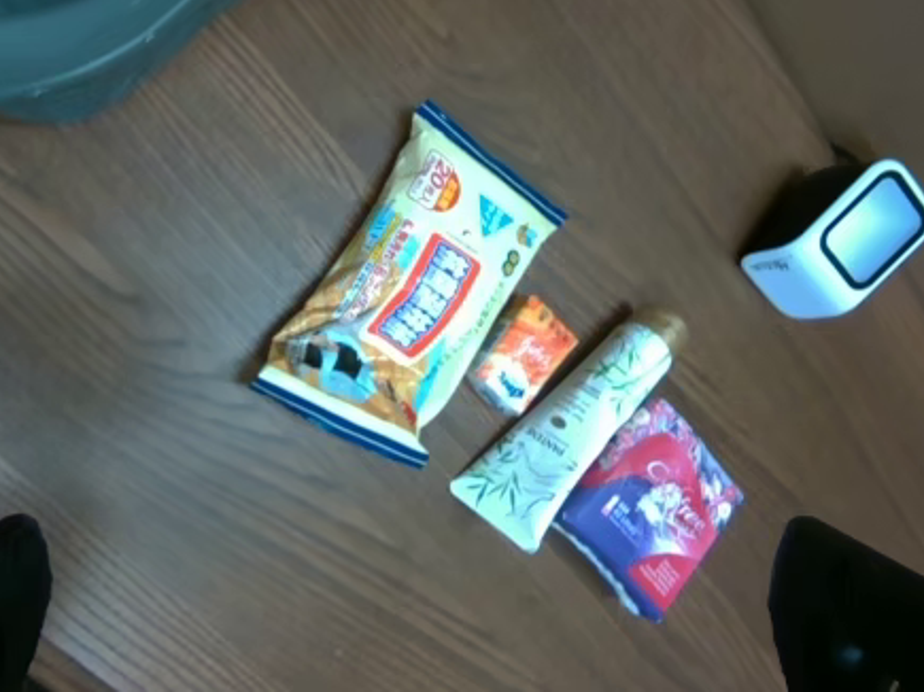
Left or right of the claw is the snack bag at column 374, row 349? left
Fingertips: closer than 30 cm to the orange packet at column 525, row 353? no
